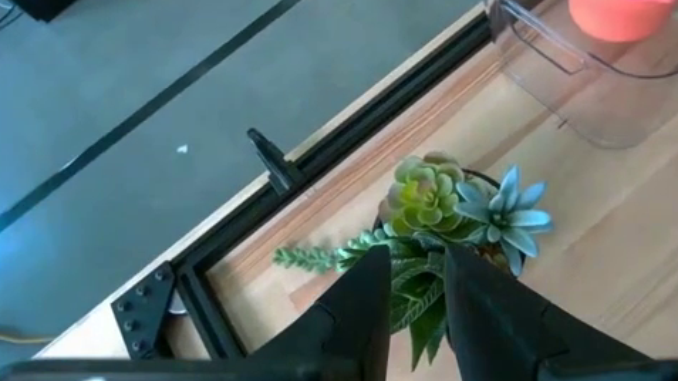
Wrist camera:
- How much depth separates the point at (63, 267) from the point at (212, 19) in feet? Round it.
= 1
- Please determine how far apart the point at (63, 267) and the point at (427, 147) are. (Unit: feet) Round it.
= 6
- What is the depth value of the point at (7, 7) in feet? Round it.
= 9
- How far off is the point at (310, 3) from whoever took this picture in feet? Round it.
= 6
